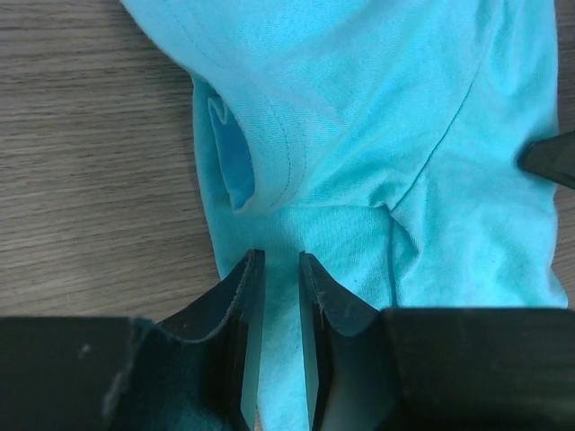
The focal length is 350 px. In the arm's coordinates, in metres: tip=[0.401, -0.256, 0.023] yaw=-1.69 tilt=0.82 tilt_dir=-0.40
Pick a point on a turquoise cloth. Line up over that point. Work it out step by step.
Turquoise cloth: at (362, 126)
Where the gripper would land: (279, 260)
Error right in the picture ~ 0.028 m
Error up in the picture ~ 0.055 m
Picture right, in the arm's axes = (cos(yaw), sin(yaw)) = (cos(-1.69), sin(-1.69)) = (-0.119, -0.993)
Picture up, in the arm's axes = (-sin(yaw), cos(yaw)) = (0.993, -0.119)
Move = error right * picture right + error up * picture up = 0.028 * (-0.119, -0.993) + 0.055 * (0.993, -0.119) = (0.051, -0.034) m
Target = tip + move = (0.401, -0.256) + (0.051, -0.034) = (0.452, -0.290) m
Distance to move = sqrt(0.051**2 + (-0.034)**2) = 0.061 m
Lined up already (within 0.02 m)? 0.061 >= 0.02, so no
